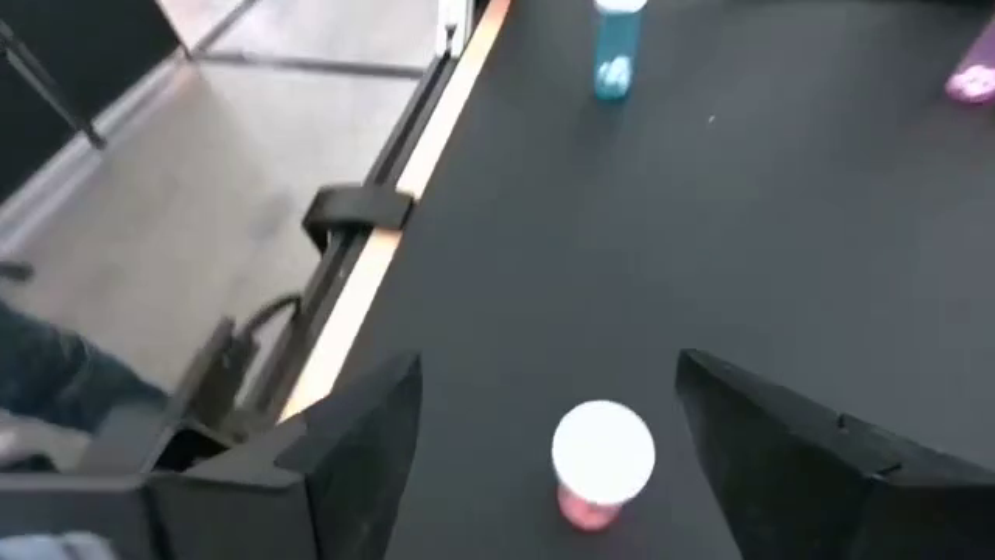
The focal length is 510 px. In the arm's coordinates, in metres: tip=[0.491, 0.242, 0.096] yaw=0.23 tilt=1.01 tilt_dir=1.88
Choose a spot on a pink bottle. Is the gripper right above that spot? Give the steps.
Pink bottle: pixel (602, 461)
Spot straight below the gripper: (554, 431)
Gap right in the image ≈ 0.012 m
Gap up in the image ≈ -0.008 m
Image right, in the arm's axes = (cos(yaw), sin(yaw)) = (cos(0.23), sin(0.23)) = (0.974, 0.228)
Image up, in the arm's axes = (-sin(yaw), cos(yaw)) = (-0.228, 0.974)
Move = gap right × image right + gap up × image up = 0.012 × (0.974, 0.228) + (-0.008) × (-0.228, 0.974) = (0.014, -0.005) m
Target = tip + move = (0.491, 0.242) + (0.014, -0.005) = (0.505, 0.237) m
Length of the move = √(0.014² + (-0.005)²) = 0.015 m
Lined up (within 0.02 m)? 0.015 < 0.02, so yes
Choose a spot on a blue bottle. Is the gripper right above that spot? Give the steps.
Blue bottle: pixel (617, 49)
Spot straight below the gripper: (554, 431)
Gap right in the image ≈ 0.051 m
Gap up in the image ≈ 0.230 m
Image right, in the arm's axes = (cos(yaw), sin(yaw)) = (cos(0.23), sin(0.23)) = (0.974, 0.228)
Image up, in the arm's axes = (-sin(yaw), cos(yaw)) = (-0.228, 0.974)
Move = gap right × image right + gap up × image up = 0.051 × (0.974, 0.228) + 0.230 × (-0.228, 0.974) = (-0.003, 0.236) m
Target = tip + move = (0.491, 0.242) + (-0.003, 0.236) = (0.488, 0.478) m
Length of the move = √((-0.003)² + 0.236²) = 0.236 m
Lined up (within 0.02 m)? 0.236 ≥ 0.02, so no
